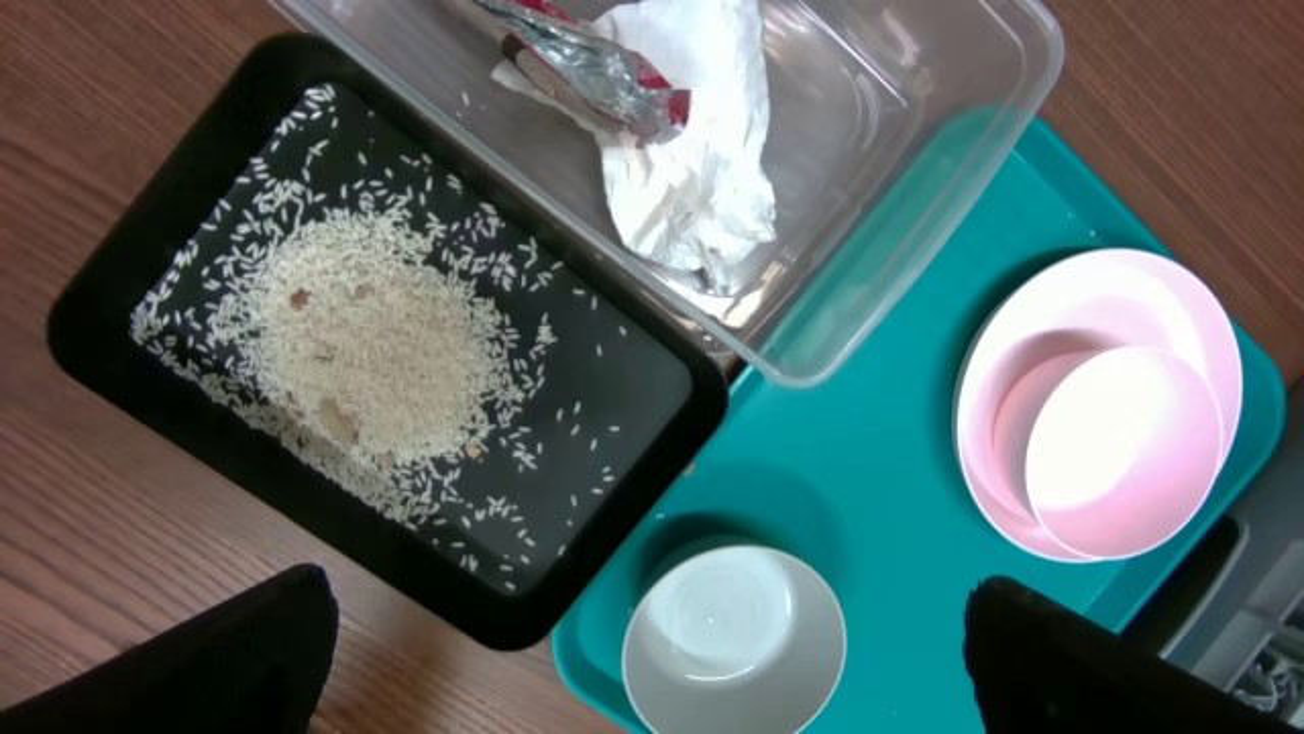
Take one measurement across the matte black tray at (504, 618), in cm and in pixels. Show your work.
Physical span ≈ 29.5 cm
Edge pixels: (158, 175), (620, 540)
Span in the image = sqrt((620 - 158)^2 + (540 - 175)^2) = 589 px
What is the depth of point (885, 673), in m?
0.413
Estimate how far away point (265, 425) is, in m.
0.341
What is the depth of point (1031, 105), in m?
0.265
